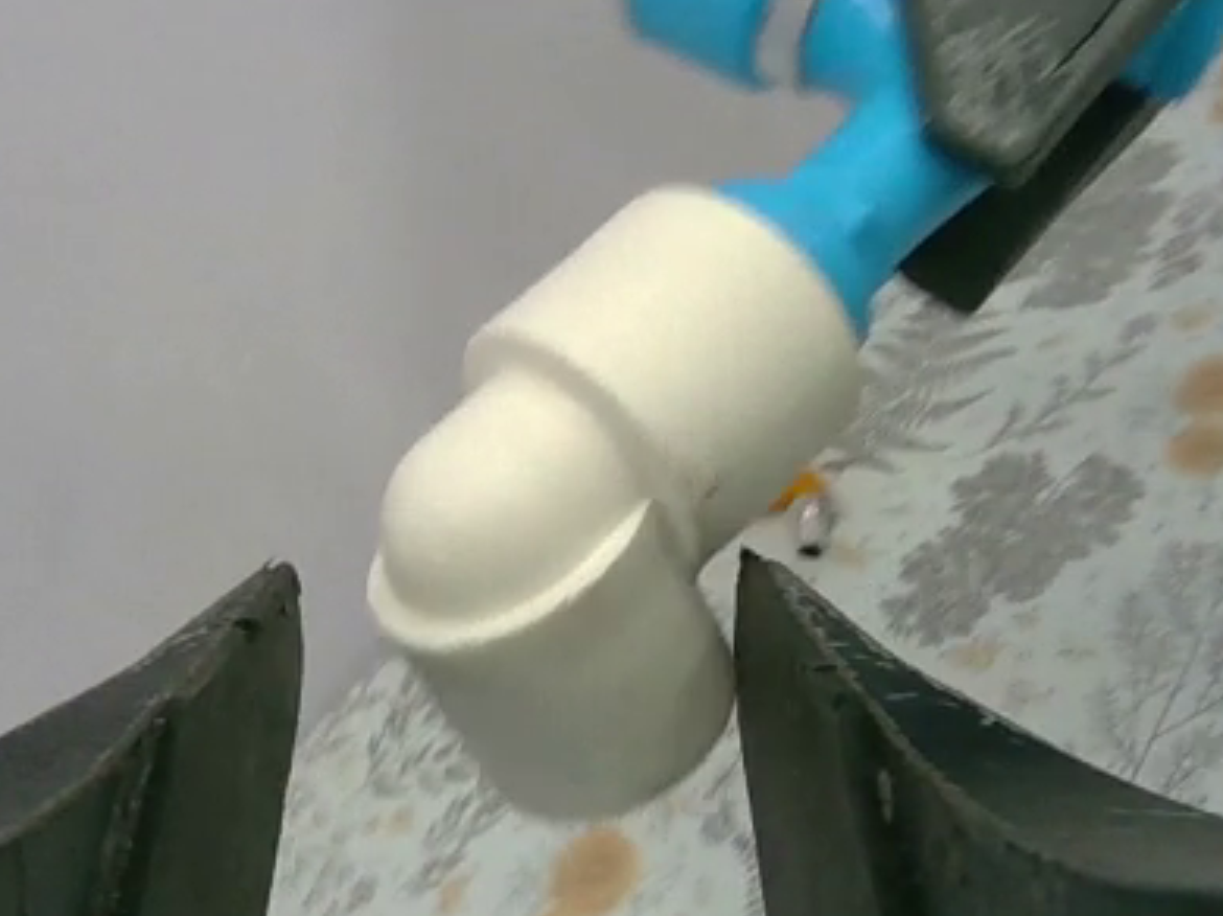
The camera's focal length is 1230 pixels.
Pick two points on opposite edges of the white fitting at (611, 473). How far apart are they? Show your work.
Real span ~ 7.0 cm
Endpoints: (487, 773), (724, 202)
Span in the image = sqrt((724 - 487)**2 + (773 - 202)**2) = 618 px
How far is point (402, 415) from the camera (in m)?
0.73
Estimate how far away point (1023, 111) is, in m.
0.15
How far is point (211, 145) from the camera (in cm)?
64.1
